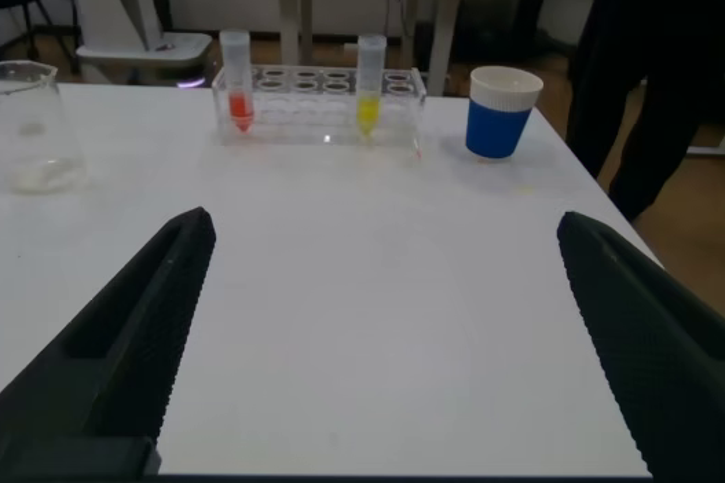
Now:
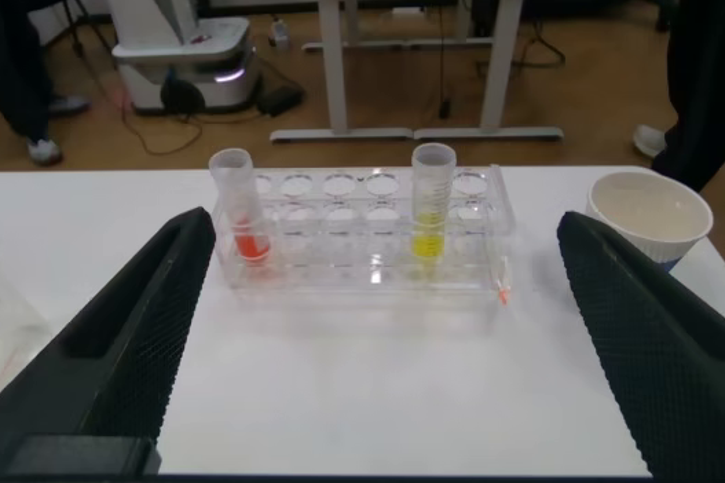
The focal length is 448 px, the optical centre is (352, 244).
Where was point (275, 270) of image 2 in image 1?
[257, 132]
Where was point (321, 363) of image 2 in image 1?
[290, 180]
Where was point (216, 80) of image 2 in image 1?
[177, 85]
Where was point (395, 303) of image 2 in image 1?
[343, 155]
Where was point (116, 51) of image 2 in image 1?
[80, 51]
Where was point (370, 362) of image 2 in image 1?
[326, 180]
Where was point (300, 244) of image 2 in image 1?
[276, 111]
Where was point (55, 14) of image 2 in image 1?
[13, 18]
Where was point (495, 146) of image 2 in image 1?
hidden
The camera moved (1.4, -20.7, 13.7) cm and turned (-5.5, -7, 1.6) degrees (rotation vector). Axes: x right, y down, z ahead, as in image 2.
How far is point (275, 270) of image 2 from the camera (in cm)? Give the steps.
Match in image 1: (257, 132)
Lens distortion: small
Without the rotation = (257, 132) rotated by (5.5, 7, -1.6) degrees = (307, 90)
Disparity in y = 90 − 270 = -180 px
Pixels from centre = 90 − 244 = -154 px
Depth = (focal length × move down − pixels from centre × move ahead) / disparity = (448 × (-20.7) − (-154) × 13.7) / (-180) = (-9273.6 − (-2109.8)) / (-180) = -7163.8 / (-180) = 39.8 cm
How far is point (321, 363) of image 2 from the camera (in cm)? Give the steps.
Match in image 1: (290, 180)
Lens distortion: small
Without the rotation = (290, 180) rotated by (5.5, 7, -1.6) degrees = (342, 137)
Disparity in y = 137 − 363 = -226 px
Pixels from centre = 137 − 244 = -107 px
Depth = (focal length × move down − pixels from centre × move ahead) / disparity = (448 × (-20.7) − (-107) × 13.7) / (-226) = (-9273.6 − (-1465.9)) / (-226) = -7807.7 / (-226) = 34.5 cm
